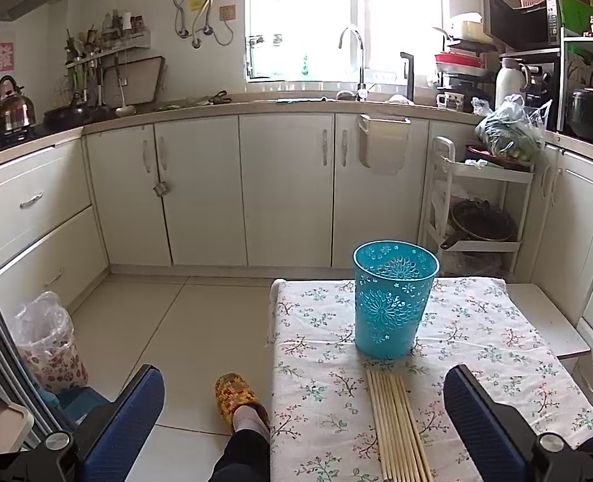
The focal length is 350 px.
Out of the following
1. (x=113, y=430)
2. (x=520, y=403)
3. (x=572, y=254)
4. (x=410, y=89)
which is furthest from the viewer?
(x=410, y=89)

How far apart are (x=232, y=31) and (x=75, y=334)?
1669mm

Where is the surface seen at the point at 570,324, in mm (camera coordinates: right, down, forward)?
(855, 238, 812)

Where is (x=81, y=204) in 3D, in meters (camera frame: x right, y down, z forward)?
(-0.985, -0.187, 1.379)

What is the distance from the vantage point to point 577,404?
36.8cm

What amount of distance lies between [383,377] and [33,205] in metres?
1.322

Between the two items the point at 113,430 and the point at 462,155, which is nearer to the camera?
the point at 113,430

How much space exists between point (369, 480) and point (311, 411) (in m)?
0.133

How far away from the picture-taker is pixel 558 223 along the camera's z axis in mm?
921

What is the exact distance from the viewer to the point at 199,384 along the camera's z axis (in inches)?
39.85

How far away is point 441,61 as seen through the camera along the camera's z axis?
4.498ft

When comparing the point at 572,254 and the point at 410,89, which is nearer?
the point at 572,254

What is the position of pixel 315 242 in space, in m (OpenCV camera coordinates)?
(0.083, 0.006, 1.507)

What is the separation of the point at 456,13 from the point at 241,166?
146.8cm

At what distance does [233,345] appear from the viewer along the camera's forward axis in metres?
1.196

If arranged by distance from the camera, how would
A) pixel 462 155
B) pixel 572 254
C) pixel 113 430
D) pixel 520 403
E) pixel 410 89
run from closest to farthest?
pixel 113 430
pixel 520 403
pixel 572 254
pixel 462 155
pixel 410 89

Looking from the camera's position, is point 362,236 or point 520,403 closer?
point 520,403

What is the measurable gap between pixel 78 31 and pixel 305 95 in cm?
146.4

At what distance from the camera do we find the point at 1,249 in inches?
34.79

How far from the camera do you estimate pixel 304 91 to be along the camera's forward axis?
5.719 feet

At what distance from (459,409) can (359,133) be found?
1249 mm

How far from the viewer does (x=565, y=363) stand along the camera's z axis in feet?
2.373

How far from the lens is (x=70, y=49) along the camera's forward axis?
4.810 feet
